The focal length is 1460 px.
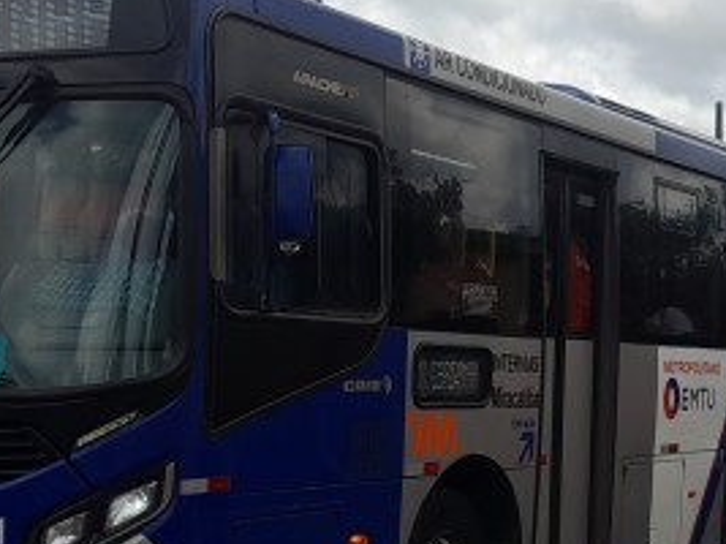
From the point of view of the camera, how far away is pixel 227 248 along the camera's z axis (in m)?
5.88

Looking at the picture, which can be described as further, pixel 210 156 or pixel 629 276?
pixel 629 276

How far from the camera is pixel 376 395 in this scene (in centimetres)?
687

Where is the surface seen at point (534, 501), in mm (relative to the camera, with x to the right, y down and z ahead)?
(974, 1307, 8286)

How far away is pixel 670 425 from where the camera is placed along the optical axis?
32.8 feet

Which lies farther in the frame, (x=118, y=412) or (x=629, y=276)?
(x=629, y=276)

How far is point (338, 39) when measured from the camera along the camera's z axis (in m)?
6.88

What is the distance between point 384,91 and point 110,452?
100 inches

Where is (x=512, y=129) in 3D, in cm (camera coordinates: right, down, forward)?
(85, -81, 835)

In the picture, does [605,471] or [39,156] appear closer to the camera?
[39,156]

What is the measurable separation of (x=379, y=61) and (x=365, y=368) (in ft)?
5.02

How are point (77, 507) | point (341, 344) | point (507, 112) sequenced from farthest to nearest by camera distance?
point (507, 112)
point (341, 344)
point (77, 507)

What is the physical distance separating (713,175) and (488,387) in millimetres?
3830

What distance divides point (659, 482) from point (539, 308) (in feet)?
6.83

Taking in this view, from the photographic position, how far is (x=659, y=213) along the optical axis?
392 inches

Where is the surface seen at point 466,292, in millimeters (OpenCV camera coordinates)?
(542, 108, 7684)

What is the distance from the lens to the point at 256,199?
6085mm

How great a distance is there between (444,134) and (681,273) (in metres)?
3.22

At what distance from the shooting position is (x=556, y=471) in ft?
28.2

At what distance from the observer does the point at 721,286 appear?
11.0 meters

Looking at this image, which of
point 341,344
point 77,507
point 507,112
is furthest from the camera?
point 507,112

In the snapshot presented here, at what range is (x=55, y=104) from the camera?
5902mm

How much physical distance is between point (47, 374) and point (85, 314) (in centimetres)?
28
